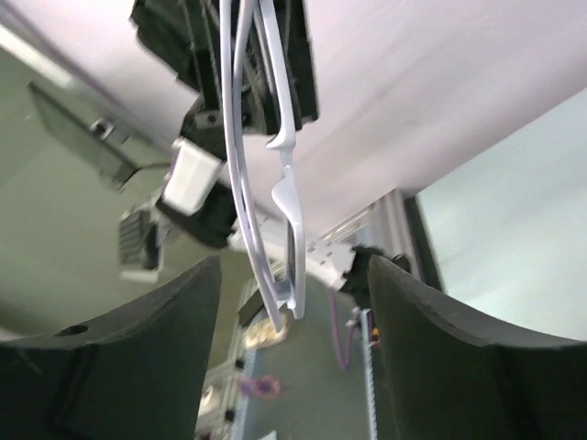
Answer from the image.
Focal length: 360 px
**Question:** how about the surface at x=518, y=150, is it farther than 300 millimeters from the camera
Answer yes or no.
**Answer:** Yes

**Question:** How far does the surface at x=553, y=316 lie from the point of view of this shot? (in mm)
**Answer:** 448

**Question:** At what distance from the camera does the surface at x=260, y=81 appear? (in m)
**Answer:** 0.142

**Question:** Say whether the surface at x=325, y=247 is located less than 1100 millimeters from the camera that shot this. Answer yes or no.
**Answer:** Yes

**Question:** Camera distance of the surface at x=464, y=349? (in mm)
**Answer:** 65

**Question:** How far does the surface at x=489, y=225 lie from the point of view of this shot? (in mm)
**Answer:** 598

